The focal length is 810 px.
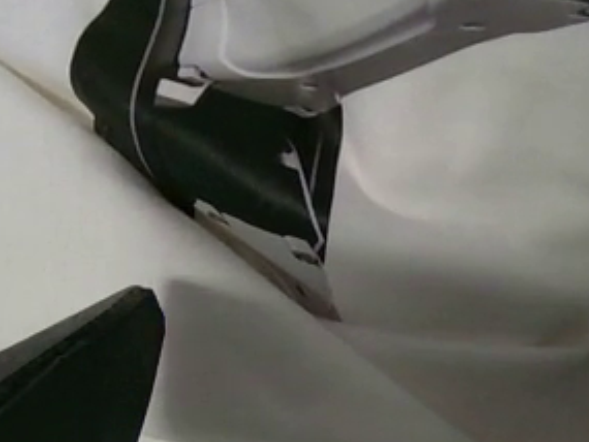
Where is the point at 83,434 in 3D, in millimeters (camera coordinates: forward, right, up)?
(121, -30, -31)

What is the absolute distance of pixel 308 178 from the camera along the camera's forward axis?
0.506 feet

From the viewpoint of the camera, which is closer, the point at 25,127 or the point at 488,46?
the point at 488,46

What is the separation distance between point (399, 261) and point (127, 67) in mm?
67

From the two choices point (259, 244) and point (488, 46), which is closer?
point (488, 46)

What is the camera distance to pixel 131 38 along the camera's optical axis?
0.553 ft

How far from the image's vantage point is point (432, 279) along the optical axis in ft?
0.50

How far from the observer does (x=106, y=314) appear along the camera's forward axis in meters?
0.13

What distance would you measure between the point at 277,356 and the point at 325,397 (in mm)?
12

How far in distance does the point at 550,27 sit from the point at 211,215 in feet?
0.24

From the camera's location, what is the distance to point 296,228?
0.508 feet

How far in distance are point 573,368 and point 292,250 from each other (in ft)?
0.19

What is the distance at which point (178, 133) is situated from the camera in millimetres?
163

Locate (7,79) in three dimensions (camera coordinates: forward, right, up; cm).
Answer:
(18.6, -6.2, 3.1)

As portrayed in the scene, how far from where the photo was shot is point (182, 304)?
16.1cm

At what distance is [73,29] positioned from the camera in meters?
0.18

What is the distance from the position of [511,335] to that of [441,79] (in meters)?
0.05

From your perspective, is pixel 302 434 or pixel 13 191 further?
pixel 13 191

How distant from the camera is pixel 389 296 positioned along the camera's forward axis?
153mm

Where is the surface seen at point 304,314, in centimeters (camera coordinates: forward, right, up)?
(15.4, 0.2, -1.8)

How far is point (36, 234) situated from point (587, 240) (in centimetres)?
11.1
